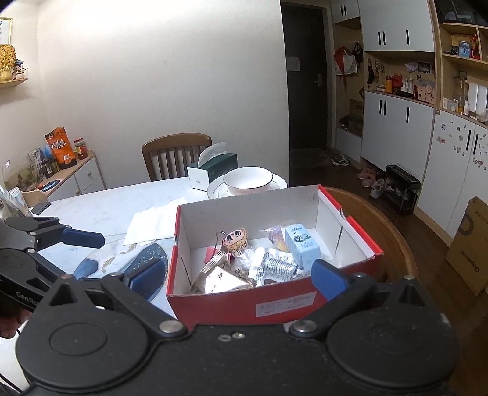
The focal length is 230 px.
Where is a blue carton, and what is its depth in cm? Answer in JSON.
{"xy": [302, 245], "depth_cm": 32.0}
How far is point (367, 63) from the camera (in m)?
1.834
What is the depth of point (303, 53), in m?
2.424
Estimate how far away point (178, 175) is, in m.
1.442
